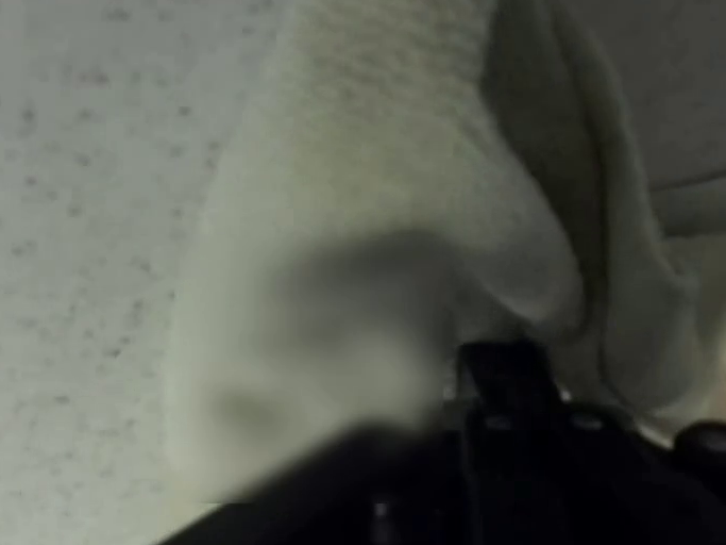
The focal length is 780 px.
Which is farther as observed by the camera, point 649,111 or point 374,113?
point 649,111

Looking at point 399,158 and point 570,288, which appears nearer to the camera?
point 399,158

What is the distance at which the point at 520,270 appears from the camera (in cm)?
14.4

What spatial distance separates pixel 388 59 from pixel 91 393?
9.1 centimetres

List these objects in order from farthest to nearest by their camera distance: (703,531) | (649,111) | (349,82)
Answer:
1. (649,111)
2. (349,82)
3. (703,531)

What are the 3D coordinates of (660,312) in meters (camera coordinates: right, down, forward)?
(0.062, 0.008, 0.164)

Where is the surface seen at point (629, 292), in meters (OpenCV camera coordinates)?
(0.054, 0.004, 0.158)

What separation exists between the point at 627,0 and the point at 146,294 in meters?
0.095

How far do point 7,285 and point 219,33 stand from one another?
0.189ft

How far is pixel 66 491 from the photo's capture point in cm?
17.8

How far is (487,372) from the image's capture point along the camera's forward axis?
14.9 centimetres

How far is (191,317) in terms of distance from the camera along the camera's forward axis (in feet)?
0.483

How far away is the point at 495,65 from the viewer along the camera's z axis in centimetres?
12.3

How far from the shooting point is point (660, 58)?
0.439ft

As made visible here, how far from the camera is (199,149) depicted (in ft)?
0.401

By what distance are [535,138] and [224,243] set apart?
0.056m

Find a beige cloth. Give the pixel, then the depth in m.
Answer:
[399, 104], 0.120 m

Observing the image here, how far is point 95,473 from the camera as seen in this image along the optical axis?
0.176m
